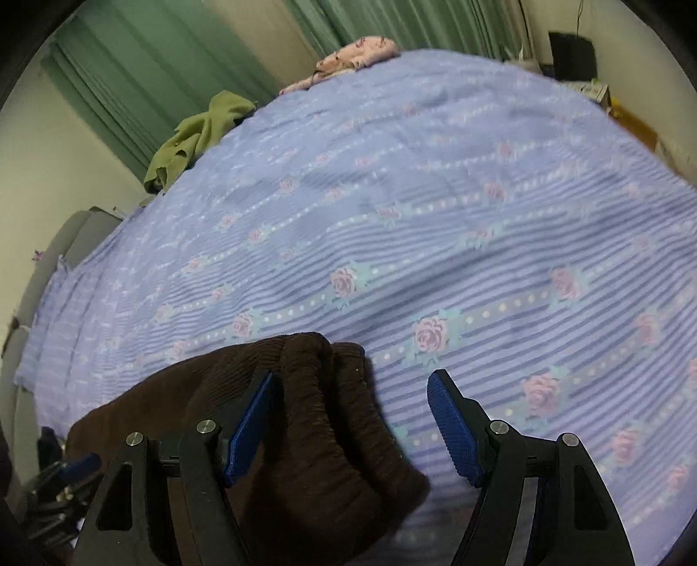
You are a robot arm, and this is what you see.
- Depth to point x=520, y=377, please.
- I'd estimate 10.1 centimetres.
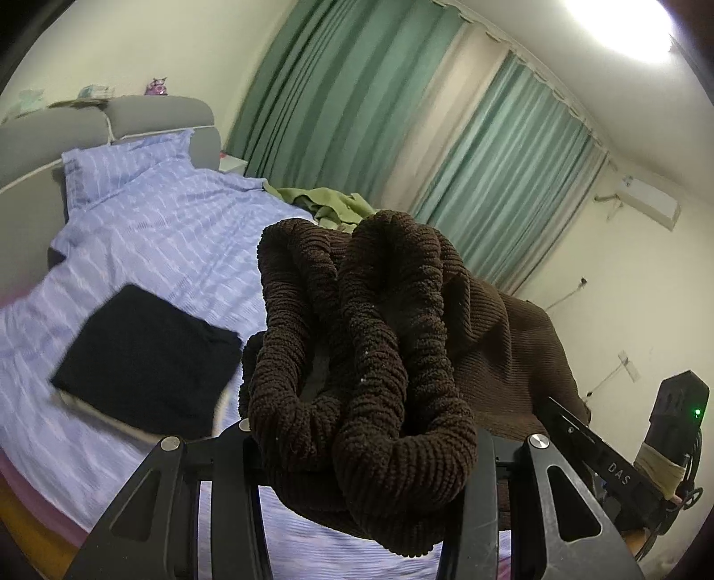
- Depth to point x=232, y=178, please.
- I'd estimate 114.2 centimetres.
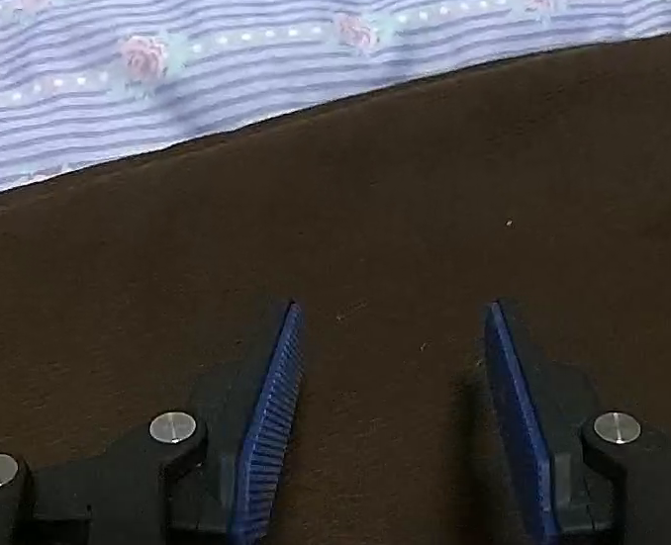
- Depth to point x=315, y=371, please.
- I'd estimate 14.6 centimetres.
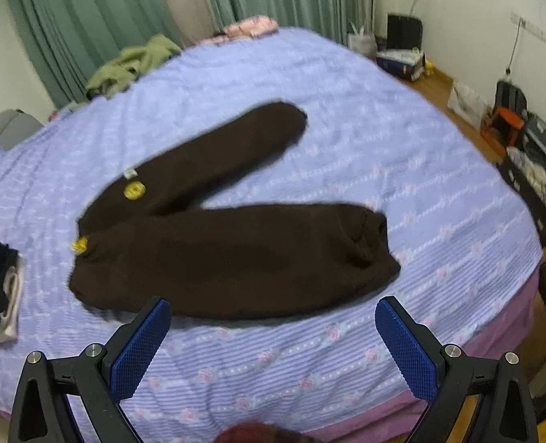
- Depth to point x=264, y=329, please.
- I'd estimate 28.3 centimetres.
